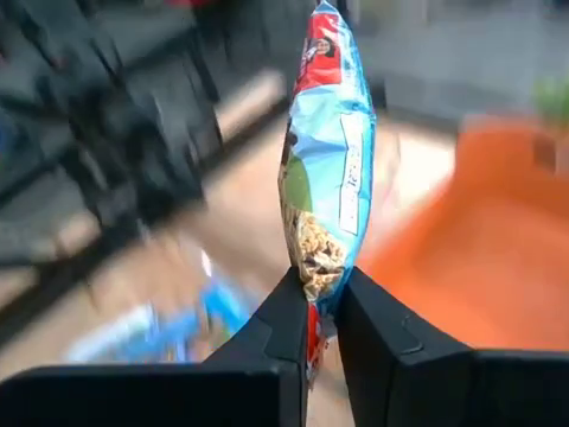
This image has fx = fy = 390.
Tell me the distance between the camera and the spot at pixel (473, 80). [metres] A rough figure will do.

2.18 m

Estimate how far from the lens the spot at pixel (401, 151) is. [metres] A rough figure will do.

0.61 m

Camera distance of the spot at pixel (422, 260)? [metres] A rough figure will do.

0.44 m

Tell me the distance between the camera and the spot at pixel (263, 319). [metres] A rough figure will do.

0.07 m

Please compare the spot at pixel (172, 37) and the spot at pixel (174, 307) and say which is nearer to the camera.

the spot at pixel (174, 307)

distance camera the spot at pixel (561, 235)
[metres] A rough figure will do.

0.42 m

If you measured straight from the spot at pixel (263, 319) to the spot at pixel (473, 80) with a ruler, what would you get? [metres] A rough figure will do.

2.50 m

